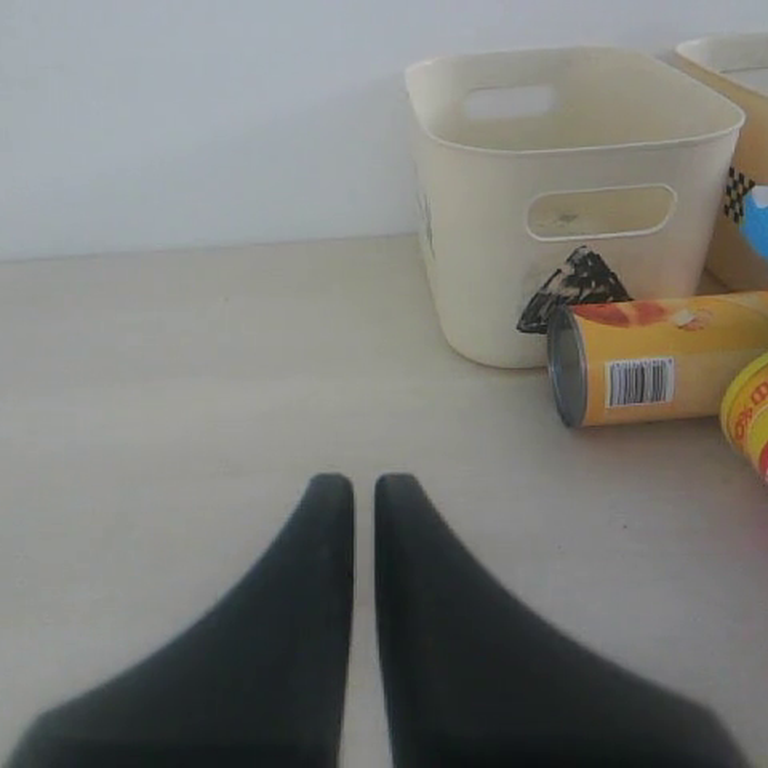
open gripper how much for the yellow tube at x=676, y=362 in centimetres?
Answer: 6.4 centimetres
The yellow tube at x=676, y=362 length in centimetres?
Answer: 11.3 centimetres
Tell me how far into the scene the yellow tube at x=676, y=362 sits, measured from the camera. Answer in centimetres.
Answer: 40.3 centimetres
